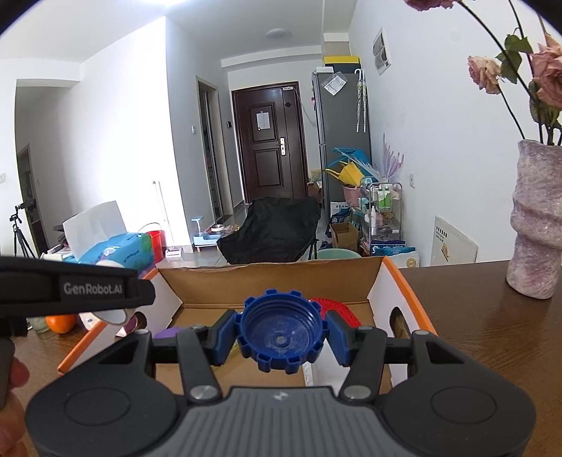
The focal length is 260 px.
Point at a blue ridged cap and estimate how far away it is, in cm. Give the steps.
Pixel: (281, 330)
Opposite edges: (235, 328), (326, 334)
Size in the image = sqrt((326 - 235)^2 + (334 - 328)^2) = 91 px
True size: about 4.5 cm
Distance from the camera = focal length * true size / size in the image = 260 * 4.5 / 91 = 12.9 cm
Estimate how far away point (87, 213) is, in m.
0.308
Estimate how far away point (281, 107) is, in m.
3.972
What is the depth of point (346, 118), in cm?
246.6
